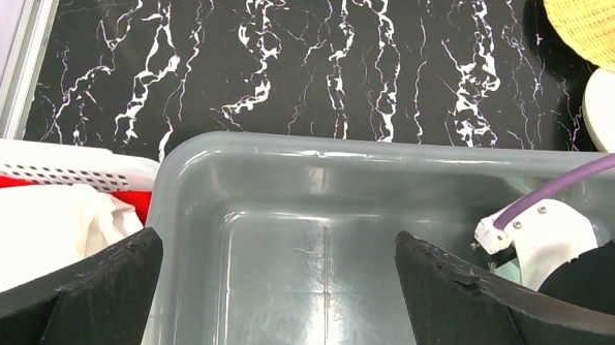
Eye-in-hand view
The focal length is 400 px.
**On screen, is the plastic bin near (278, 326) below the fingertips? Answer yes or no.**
yes

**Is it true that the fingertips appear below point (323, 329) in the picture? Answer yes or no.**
no

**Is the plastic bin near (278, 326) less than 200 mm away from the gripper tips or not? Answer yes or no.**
no

